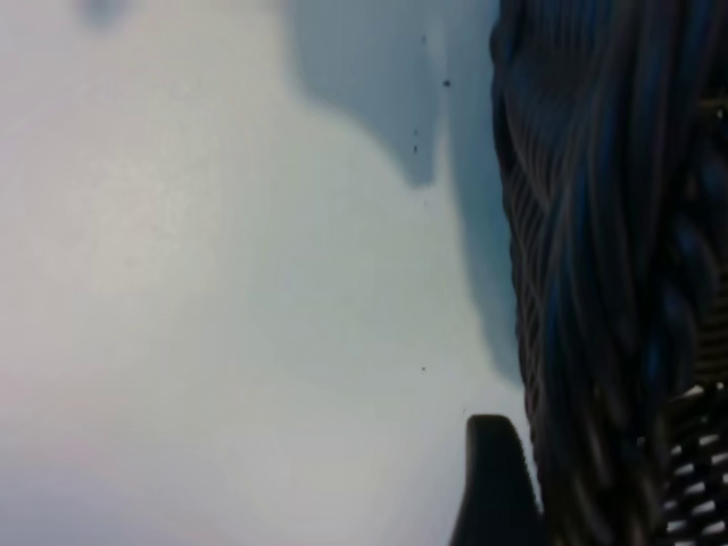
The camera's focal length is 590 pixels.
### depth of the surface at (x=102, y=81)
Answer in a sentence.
That's 5.5 inches.

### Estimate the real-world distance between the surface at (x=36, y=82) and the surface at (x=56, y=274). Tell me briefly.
Looks like 2.1 inches.

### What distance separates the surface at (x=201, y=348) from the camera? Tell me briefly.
7.3 inches or so.

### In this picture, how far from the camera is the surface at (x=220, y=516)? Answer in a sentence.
I'd estimate 9.0 inches.

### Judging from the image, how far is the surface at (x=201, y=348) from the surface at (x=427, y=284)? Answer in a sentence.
My estimate is 2.9 inches.

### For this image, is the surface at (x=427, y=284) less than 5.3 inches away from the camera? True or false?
False.

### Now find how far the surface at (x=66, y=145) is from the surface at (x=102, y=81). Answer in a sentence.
I get 0.8 inches.

